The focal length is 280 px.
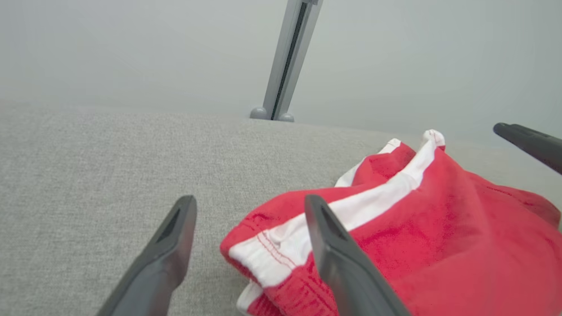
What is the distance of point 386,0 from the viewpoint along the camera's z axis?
58.4 centimetres

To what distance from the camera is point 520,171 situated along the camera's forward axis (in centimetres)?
40.9

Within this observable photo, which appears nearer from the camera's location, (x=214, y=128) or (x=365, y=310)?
(x=365, y=310)

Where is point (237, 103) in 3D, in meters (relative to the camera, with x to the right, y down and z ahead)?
(-0.104, -0.127, 0.654)

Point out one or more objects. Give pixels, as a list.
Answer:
- garment (431, 239)

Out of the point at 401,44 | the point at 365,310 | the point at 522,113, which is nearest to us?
the point at 365,310

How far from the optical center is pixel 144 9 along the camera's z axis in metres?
0.496

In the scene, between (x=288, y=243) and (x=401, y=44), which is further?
(x=401, y=44)

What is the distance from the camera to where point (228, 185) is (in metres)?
0.214

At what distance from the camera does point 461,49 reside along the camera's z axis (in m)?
0.689

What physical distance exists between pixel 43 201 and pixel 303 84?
56.5 centimetres

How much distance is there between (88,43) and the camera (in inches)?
19.69

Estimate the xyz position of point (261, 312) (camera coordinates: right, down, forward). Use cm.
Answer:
(-0.9, 7.1, 12.0)

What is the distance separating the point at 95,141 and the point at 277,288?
0.690 ft

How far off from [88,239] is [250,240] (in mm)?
103

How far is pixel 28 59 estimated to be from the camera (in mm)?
486

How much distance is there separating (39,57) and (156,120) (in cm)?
41.3

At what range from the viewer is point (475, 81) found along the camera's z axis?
75.4 cm
